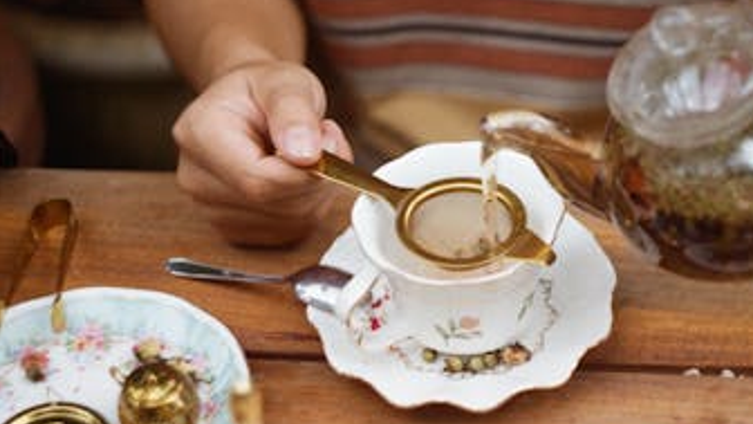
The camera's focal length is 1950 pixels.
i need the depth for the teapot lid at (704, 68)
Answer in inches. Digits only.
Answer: 33.5
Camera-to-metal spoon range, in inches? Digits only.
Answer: 39.9
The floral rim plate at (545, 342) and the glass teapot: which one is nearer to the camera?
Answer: glass teapot
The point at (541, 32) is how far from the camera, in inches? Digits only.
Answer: 48.3
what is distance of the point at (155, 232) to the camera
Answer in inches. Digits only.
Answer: 42.2
